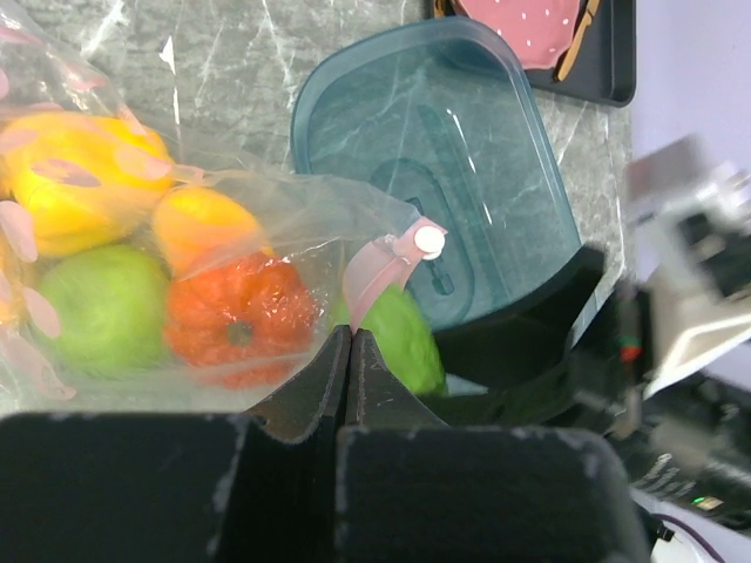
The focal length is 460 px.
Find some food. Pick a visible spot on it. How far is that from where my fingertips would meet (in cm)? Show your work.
Where the fingertips would meet: at (355, 339), depth ≈ 14.9 cm
Food: at (249, 307), depth ≈ 24.9 cm
Forward = object depth − fingertip depth = 24.9 − 14.9 = 10.0 cm
Right of the fingertips ≈ -6.2 cm
Down from the fingertips ≈ -0.5 cm
Distance = √(forward² + right² + down²) = √(10.0² + (-6.2)² + (-0.5)²) = 11.8 cm
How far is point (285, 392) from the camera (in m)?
0.090
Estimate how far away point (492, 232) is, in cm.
50.9
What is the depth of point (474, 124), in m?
0.493
